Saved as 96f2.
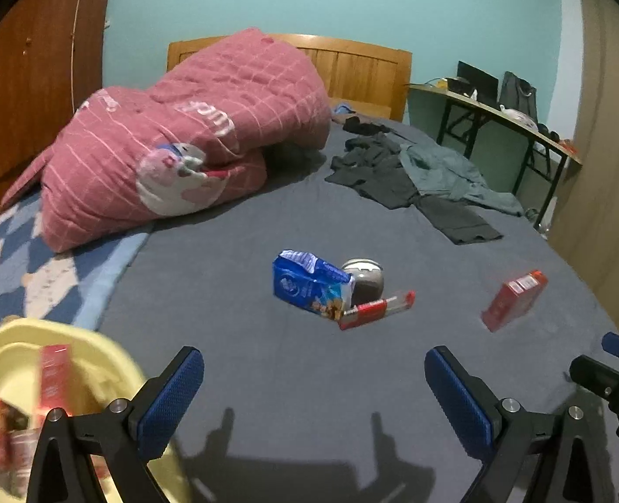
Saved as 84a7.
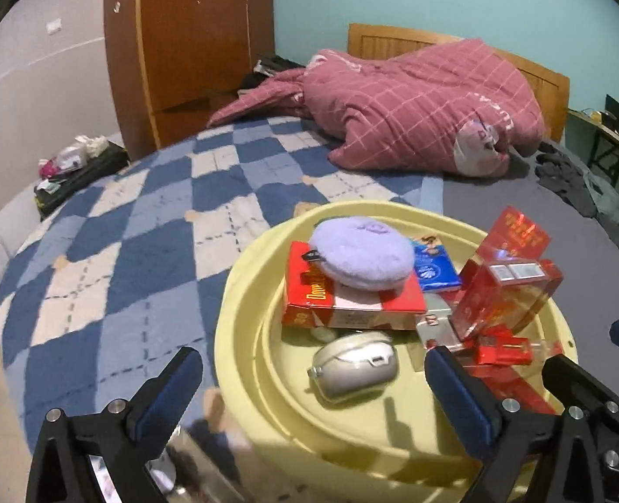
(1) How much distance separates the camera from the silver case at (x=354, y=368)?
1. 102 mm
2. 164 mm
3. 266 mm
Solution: 2
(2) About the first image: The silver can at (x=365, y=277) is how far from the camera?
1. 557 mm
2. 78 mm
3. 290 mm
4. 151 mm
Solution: 3
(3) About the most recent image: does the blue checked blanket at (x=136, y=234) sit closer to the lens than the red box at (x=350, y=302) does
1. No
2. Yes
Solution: 1
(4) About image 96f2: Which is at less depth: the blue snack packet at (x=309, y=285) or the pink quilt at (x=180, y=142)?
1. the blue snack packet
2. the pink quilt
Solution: 1
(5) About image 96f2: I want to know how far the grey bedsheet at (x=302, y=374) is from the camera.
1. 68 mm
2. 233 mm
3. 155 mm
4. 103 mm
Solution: 2
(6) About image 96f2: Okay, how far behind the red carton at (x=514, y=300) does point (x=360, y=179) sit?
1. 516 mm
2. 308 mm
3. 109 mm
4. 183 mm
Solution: 2
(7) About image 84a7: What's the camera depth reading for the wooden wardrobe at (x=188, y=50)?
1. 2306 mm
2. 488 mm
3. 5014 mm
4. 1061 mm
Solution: 4
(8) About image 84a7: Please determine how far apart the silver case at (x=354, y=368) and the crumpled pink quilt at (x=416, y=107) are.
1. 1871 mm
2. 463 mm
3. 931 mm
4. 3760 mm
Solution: 2
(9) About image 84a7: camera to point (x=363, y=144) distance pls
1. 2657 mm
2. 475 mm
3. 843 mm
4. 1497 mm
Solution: 2
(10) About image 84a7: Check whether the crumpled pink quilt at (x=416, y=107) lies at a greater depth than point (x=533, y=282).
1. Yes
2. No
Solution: 1
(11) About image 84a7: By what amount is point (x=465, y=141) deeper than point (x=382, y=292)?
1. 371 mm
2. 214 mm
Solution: 2
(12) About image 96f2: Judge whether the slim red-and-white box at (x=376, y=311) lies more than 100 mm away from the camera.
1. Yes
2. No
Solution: 1
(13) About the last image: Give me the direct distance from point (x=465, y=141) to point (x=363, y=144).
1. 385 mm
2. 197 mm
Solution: 2
